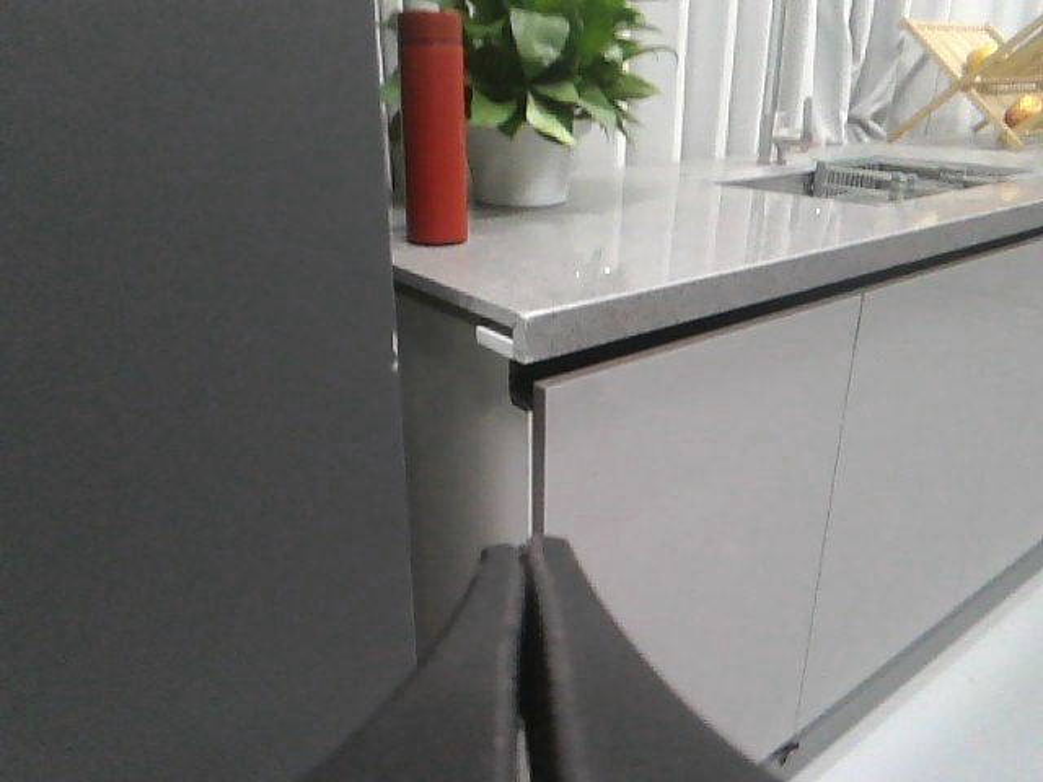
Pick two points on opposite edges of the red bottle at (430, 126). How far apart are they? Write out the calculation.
Physical size ≈ 6.3 cm
Edge pixels: (404, 128), (465, 125)
Size in pixels = √((465 − 404)² + (128 − 125)²) = 61 px
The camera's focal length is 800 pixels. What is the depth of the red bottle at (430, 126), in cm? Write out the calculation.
Distance from the camera = focal length × physical size ÷ size in pixels = 800 × 6.3 ÷ 61 = 82.6 cm
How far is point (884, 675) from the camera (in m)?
1.39
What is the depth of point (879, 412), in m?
1.06
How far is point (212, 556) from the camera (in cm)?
45.5
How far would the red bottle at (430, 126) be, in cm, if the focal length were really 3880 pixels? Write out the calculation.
Distance from the camera = focal length × physical size ÷ size in pixels = 3880 × 6.3 ÷ 61 = 400.7 cm
